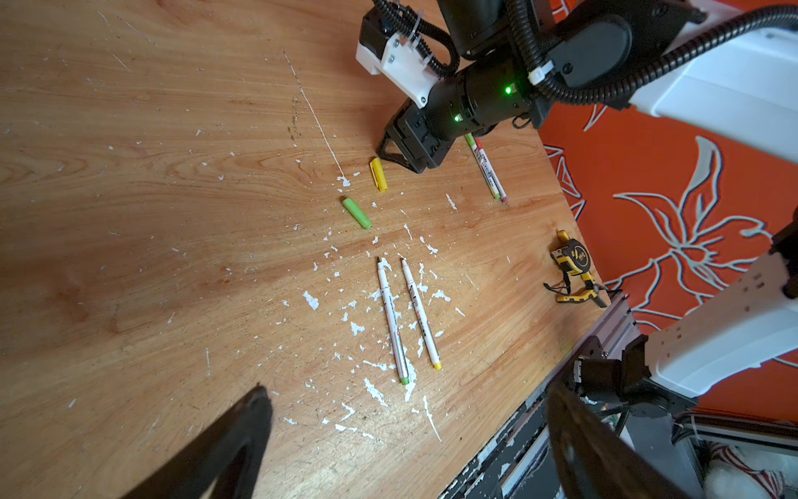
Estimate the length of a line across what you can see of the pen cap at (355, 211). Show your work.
True size ≈ 4.3 cm
Opposite edges: (345, 199), (370, 227)
Size in the image = √((370 - 345)² + (227 - 199)²) = 38 px
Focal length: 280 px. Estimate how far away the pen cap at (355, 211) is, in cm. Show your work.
Distance = focal length × true size / size in the image = 280 × 4.3 / 38 = 31.7 cm
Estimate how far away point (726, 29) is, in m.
0.162
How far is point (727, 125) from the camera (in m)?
0.190
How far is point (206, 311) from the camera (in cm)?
23.8
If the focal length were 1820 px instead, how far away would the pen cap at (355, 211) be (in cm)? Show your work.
Distance = focal length × true size / size in the image = 1820 × 4.3 / 38 = 205.9 cm
